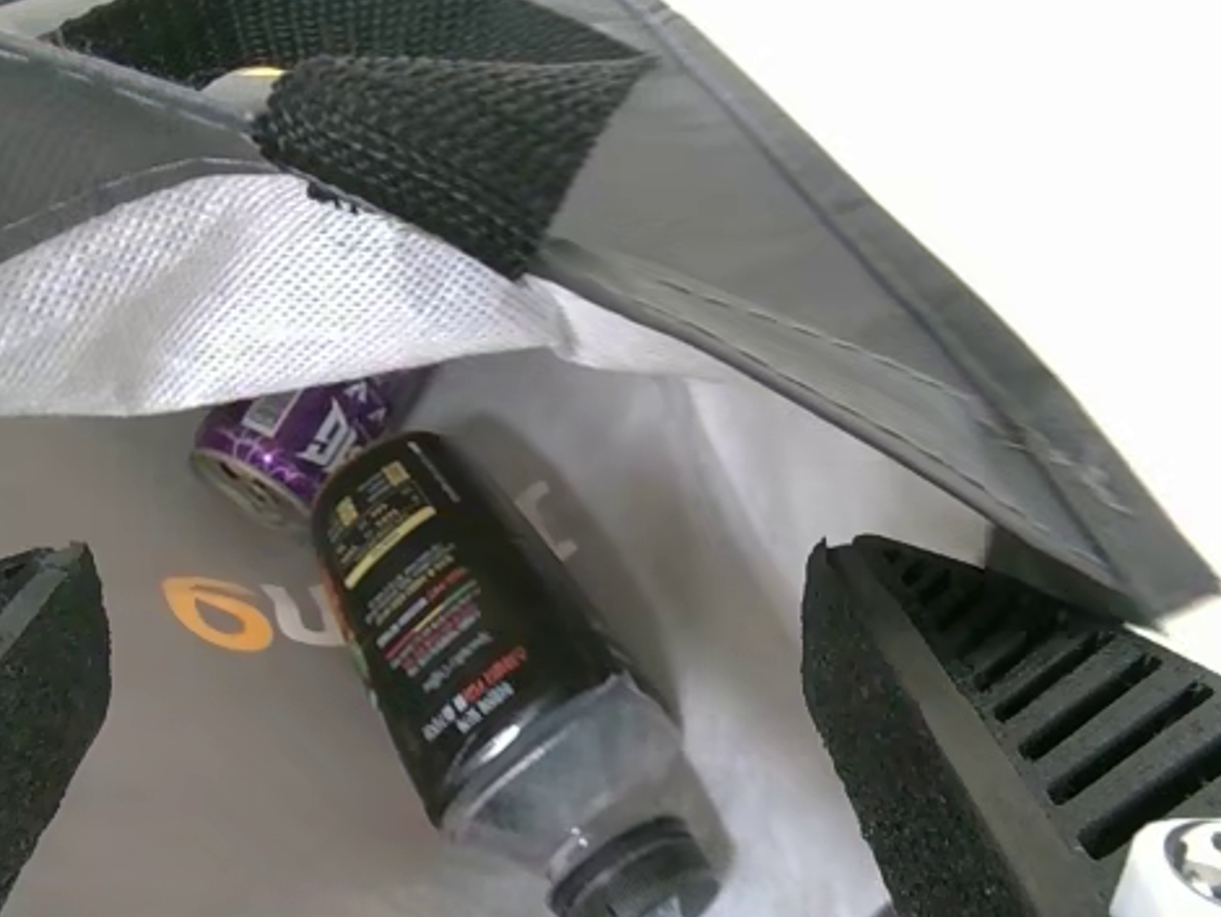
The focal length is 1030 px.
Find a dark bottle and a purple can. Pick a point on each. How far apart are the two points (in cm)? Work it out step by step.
Dark bottle: at (463, 624), depth ≈ 26.9 cm
Purple can: at (255, 455), depth ≈ 32.8 cm
Gap in the image plane ≈ 8.5 cm
Depth gap = 32.8 - 26.9 = 5.9 cm
Total distance = √(gap in the image plane² + depth gap²) = √(8.5² + 5.9²) = 10.3 cm
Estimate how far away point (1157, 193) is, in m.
0.35
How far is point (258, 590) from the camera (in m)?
0.32
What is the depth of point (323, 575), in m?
0.32
